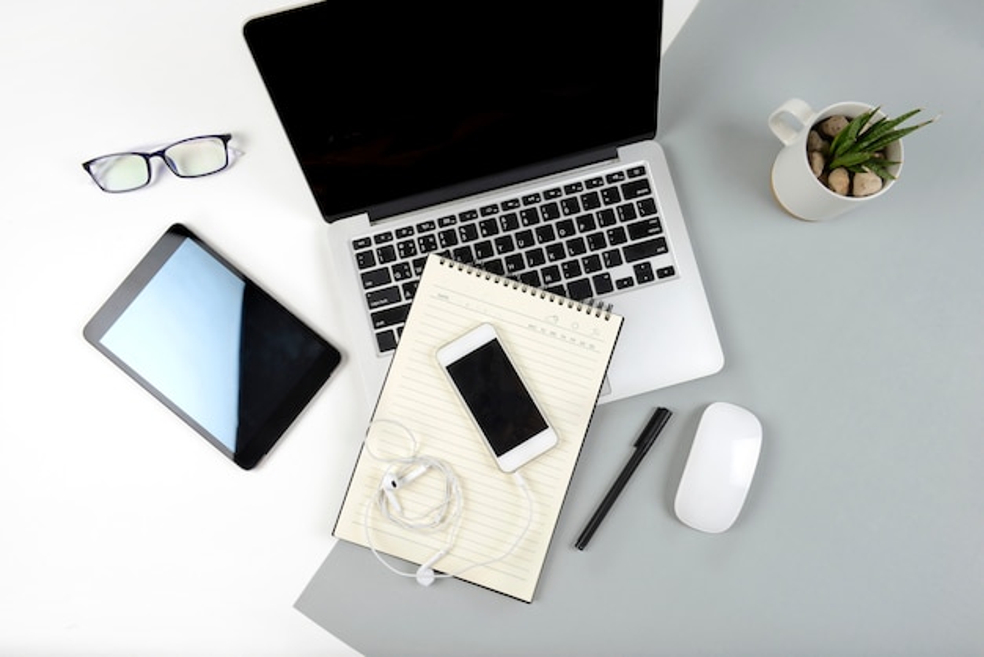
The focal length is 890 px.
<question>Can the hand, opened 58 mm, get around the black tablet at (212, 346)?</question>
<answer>no</answer>
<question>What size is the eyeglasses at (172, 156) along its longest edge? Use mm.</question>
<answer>132</answer>
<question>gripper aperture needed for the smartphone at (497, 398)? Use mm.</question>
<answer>52</answer>
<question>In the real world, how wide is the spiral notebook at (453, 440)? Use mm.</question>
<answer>175</answer>
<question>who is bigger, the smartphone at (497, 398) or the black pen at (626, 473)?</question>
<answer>black pen</answer>
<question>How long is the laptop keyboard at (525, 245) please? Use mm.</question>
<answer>271</answer>
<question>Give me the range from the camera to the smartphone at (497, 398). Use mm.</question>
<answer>761</answer>
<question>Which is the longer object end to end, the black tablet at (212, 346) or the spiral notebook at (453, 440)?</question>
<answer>spiral notebook</answer>
